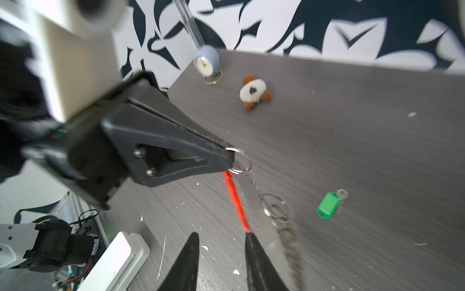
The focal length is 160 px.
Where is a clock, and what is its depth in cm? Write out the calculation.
Location: (207, 57)
Endpoints: (198, 71), (219, 58)
Size in the image = sqrt((219 - 198)^2 + (71 - 58)^2) = 25 px
True size: about 8.6 cm
Distance from the camera = focal length * true size / size in the image = 160 * 8.6 / 25 = 55.0 cm
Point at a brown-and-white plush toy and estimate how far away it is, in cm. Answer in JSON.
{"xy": [254, 93], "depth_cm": 44.2}
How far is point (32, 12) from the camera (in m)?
0.064
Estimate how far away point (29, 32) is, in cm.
7.0
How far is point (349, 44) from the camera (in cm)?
41.0
